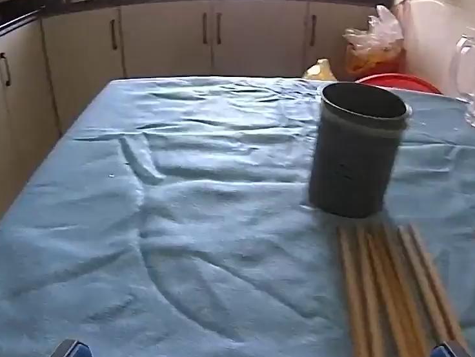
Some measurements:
> Tell me if the dark cup at column 363, row 119 is wider than 0.1m. Answer in JSON.
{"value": false}
> Tell me the distance between the camera and the dark cup at column 363, row 119. I need it in m. Answer in JSON.
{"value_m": 0.292}
